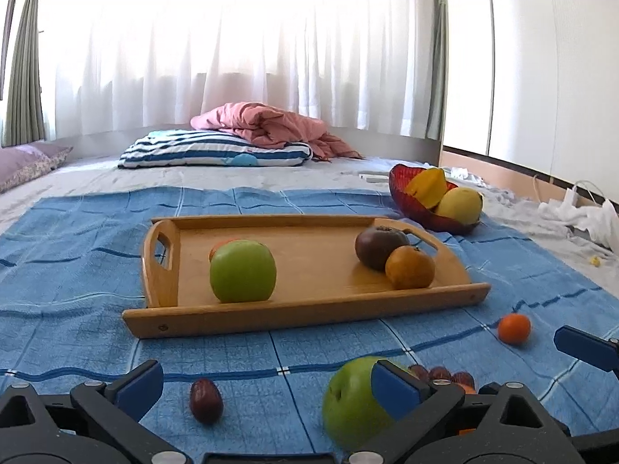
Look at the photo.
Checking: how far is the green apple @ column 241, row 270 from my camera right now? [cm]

approximately 27.5 cm

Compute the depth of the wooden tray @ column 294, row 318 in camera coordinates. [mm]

approximately 279 mm

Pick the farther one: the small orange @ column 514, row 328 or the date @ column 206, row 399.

the small orange

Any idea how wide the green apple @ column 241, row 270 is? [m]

approximately 0.057 m

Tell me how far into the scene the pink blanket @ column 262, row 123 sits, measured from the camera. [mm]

approximately 1124 mm

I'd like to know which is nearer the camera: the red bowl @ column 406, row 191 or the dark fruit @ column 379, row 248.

the dark fruit

